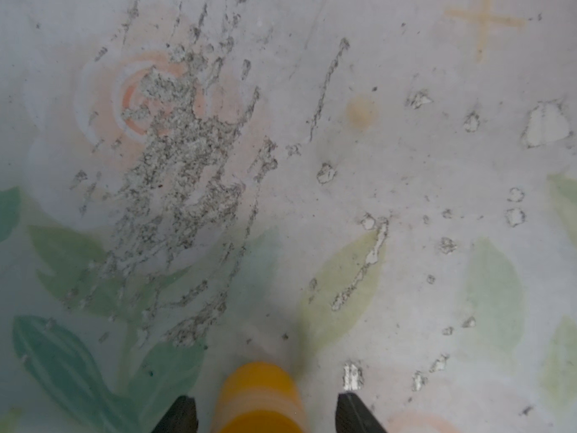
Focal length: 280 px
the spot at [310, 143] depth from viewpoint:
11.5 centimetres
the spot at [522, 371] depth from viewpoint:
12.0 centimetres
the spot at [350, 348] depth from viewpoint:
11.2 centimetres
